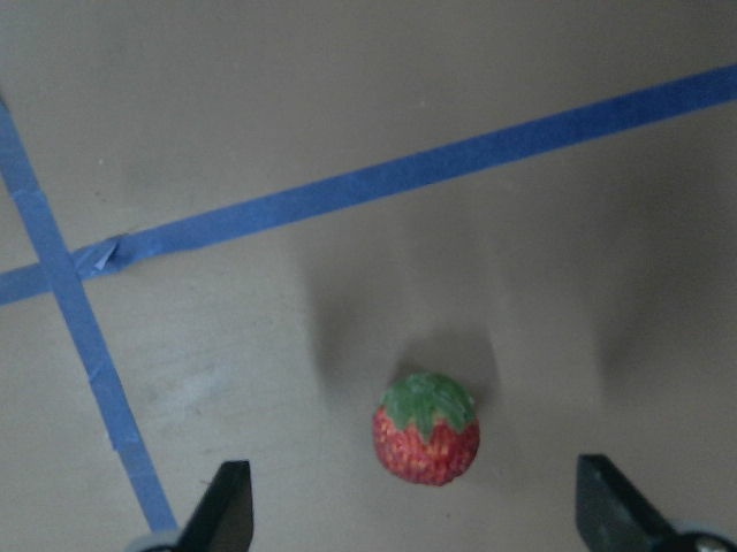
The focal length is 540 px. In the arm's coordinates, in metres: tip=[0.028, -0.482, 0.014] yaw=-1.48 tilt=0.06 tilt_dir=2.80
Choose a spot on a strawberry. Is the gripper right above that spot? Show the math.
Strawberry: pixel (426, 424)
Where the gripper would land: (410, 470)
Offset right in the image ≈ 0.005 m
Offset up in the image ≈ 0.019 m
Image right, in the arm's axes = (cos(yaw), sin(yaw)) = (cos(-1.48), sin(-1.48)) = (0.091, -0.996)
Image up, in the arm's axes = (-sin(yaw), cos(yaw)) = (0.996, 0.091)
Move = offset right × image right + offset up × image up = 0.005 × (0.091, -0.996) + 0.019 × (0.996, 0.091) = (0.019, -0.003) m
Target = tip + move = (0.028, -0.482) + (0.019, -0.003) = (0.047, -0.485) m
Distance to move = √(0.019² + (-0.003)²) = 0.019 m
Lined up (within 0.02 m)? 0.019 < 0.02, so yes
